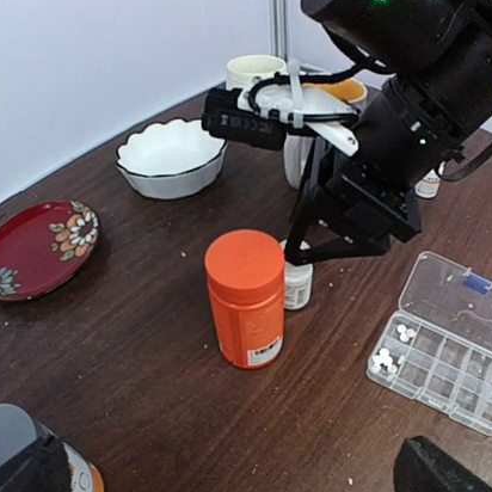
Query: To lose sight of the red plate located at (17,251) as quickly as possible by panning, which way should the camera go, left or right?
Result: Right.
Query: Which direction, right or left, would you tug the pill box located at (475,305) to get it nearer the middle of the image?
Result: Left.
Query: Which way should the camera turn, left or right, for the red plate located at (17,251) to leave the frame before whatever is at the centre of the current view does?
Result: Right.
